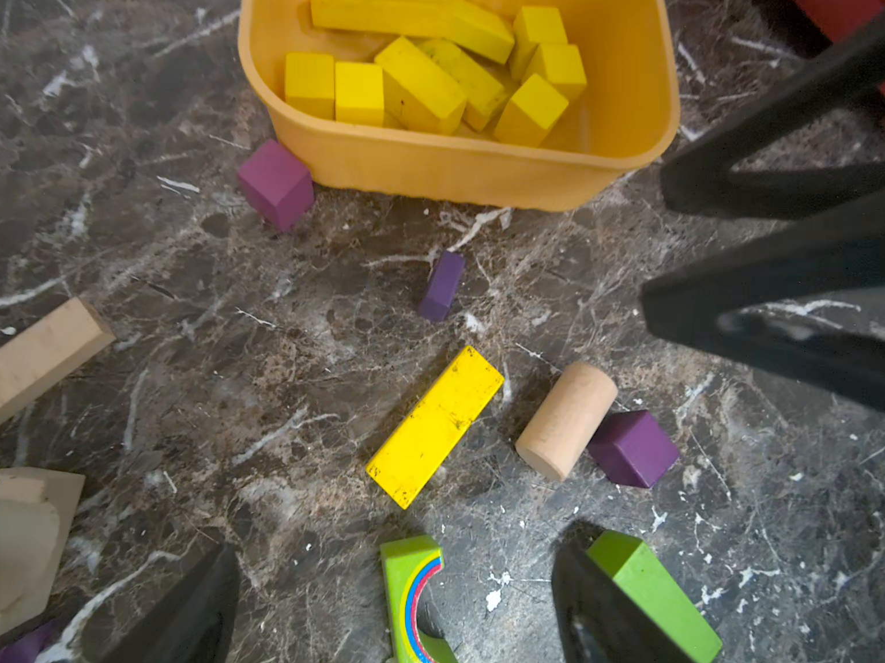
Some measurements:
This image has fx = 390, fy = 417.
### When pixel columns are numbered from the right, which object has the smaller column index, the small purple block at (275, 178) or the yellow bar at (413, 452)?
the yellow bar

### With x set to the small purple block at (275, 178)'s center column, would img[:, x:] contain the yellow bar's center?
yes

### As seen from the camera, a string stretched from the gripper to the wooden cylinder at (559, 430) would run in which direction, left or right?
right

